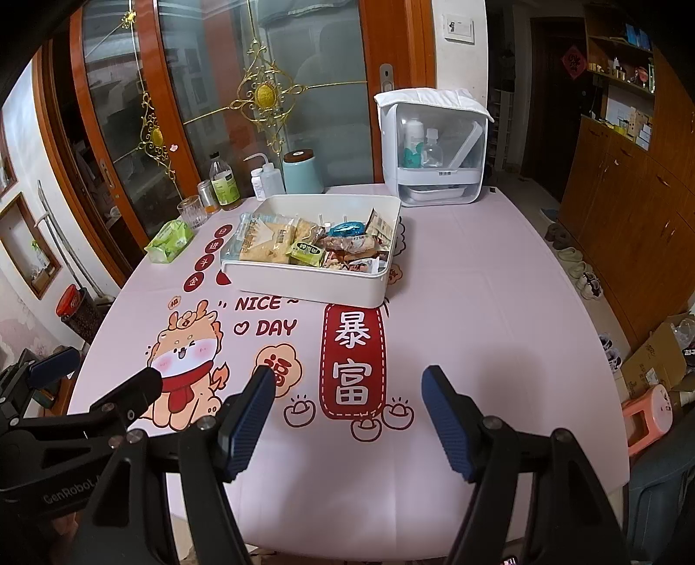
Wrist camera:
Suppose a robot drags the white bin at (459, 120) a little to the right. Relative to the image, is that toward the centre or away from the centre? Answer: Away from the centre
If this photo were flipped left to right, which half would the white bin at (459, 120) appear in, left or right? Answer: Left
